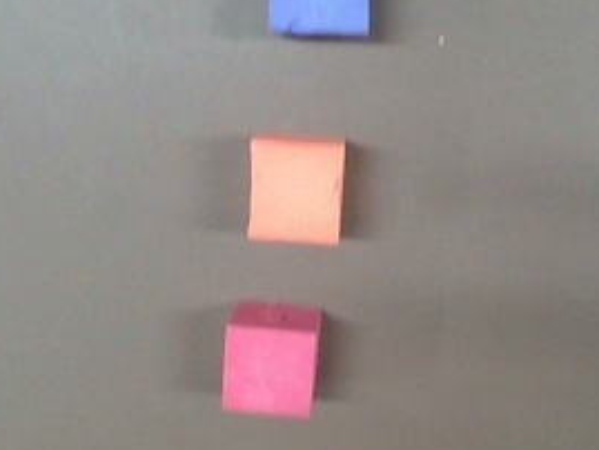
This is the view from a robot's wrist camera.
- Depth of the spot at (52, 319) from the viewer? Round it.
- 64 cm
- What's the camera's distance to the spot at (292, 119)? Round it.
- 60 cm
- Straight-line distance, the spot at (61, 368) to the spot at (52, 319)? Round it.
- 4 cm
